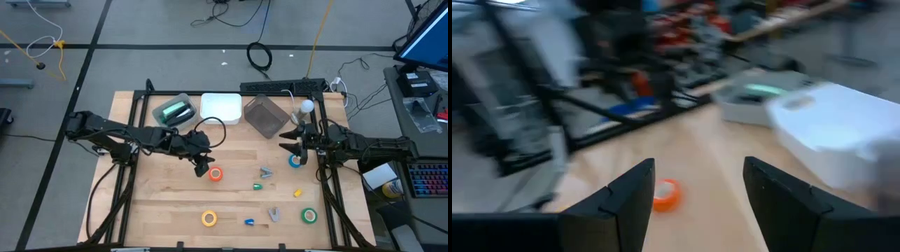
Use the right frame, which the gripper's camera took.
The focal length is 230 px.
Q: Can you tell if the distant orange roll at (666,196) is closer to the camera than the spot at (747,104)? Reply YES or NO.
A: YES
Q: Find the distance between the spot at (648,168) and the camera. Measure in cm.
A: Approx. 9.0 centimeters
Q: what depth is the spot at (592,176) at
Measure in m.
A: Approx. 0.586 meters
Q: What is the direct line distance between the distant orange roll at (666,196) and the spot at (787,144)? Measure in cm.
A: Approx. 24.8 centimeters
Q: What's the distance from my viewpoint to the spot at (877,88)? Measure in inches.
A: Approx. 82.0 inches
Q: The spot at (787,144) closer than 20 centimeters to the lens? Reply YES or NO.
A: NO
